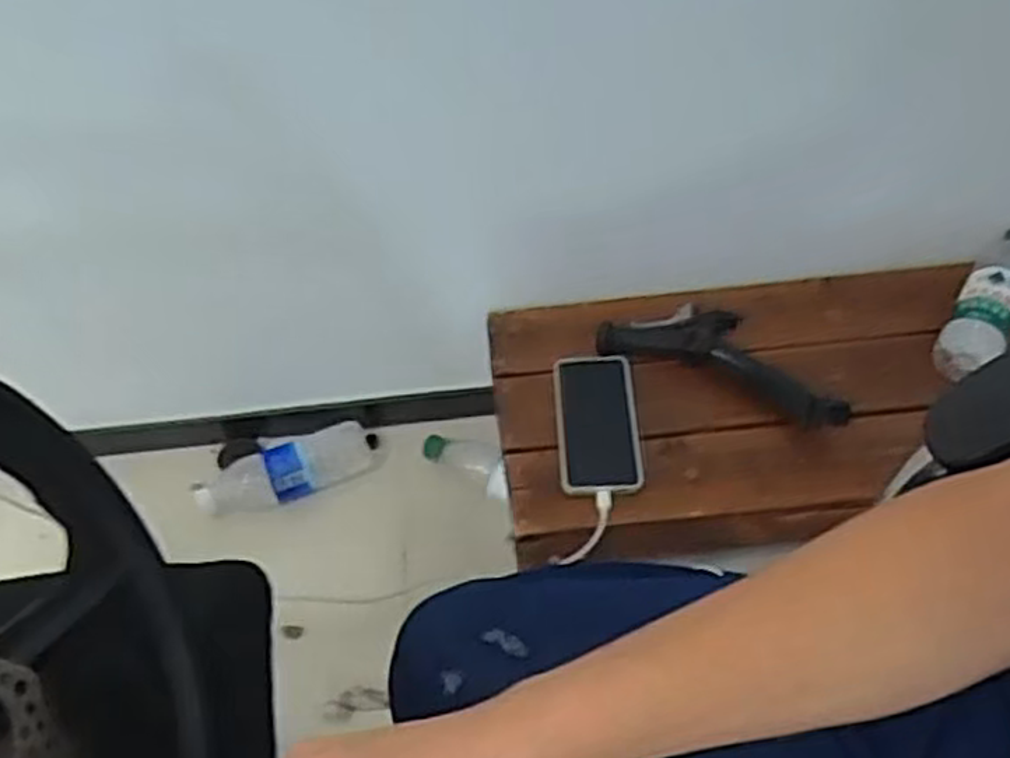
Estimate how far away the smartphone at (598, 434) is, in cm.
100.4
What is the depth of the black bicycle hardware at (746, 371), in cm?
103.8
